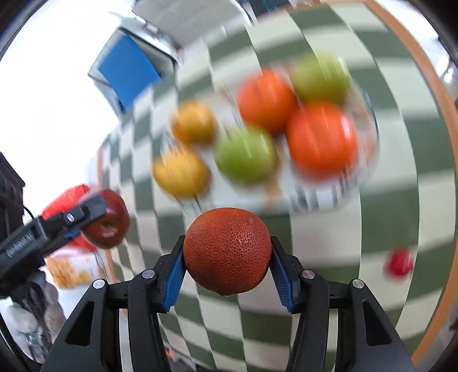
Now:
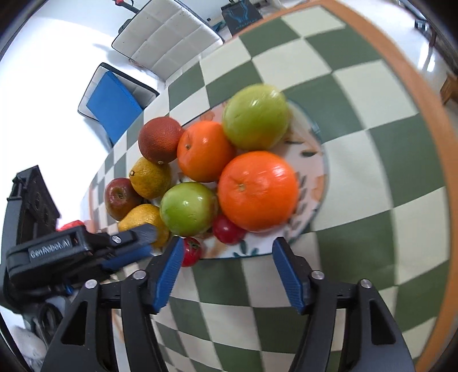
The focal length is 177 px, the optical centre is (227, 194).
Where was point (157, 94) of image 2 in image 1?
[173, 60]
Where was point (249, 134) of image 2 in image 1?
[320, 93]
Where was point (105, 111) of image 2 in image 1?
[117, 74]
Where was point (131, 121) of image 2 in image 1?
[145, 85]
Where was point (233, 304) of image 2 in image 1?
hidden
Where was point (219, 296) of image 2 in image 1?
hidden
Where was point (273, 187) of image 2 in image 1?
[344, 139]
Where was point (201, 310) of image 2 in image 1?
hidden
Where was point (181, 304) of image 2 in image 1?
hidden
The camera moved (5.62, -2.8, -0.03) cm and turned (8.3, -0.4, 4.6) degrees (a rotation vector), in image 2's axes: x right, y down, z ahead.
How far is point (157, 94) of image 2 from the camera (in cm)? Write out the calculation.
Same point in image 1: (173, 60)
Lens distortion: too large to triangulate
Depth by eye ≈ 87.0 cm
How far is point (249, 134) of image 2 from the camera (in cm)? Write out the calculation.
Same point in image 1: (320, 93)
Lens distortion: too large to triangulate
Depth by eye ≈ 12.7 cm
